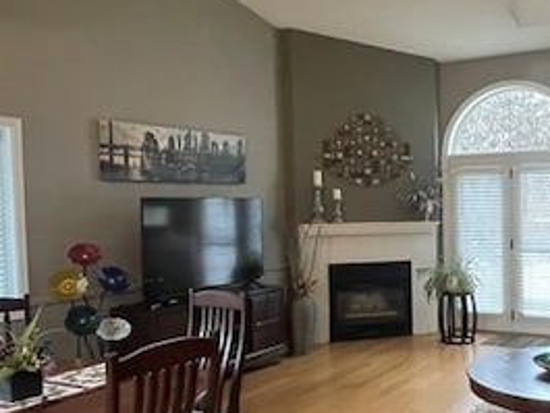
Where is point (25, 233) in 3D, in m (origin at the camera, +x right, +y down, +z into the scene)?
(-1.57, 0.17, 4.70)

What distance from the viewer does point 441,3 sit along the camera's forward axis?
546 cm

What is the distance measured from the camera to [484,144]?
6.77 meters

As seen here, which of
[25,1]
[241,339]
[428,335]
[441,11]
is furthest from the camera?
[428,335]

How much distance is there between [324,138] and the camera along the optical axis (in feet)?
21.8

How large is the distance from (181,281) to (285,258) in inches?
57.9

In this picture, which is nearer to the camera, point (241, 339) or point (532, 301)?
point (241, 339)

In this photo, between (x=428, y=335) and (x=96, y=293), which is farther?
(x=428, y=335)

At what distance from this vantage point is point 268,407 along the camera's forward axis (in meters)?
4.75

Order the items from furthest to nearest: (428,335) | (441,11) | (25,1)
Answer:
1. (428,335)
2. (441,11)
3. (25,1)

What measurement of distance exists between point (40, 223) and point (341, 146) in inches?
119

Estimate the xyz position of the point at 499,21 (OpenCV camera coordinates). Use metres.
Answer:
(2.11, -1.76, 5.66)

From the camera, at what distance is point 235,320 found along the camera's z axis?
3373 mm

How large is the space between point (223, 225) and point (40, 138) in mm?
1548

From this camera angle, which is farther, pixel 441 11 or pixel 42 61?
pixel 441 11

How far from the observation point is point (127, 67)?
17.3 feet

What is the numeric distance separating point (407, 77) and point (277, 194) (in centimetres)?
197

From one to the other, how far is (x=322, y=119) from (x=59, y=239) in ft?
9.33

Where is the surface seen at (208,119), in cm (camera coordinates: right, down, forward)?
(-53, -77, 587)

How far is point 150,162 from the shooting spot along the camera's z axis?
540 cm

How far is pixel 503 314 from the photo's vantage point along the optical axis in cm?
661

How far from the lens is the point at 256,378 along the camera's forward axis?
18.3 ft

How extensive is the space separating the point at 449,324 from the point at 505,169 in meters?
1.79
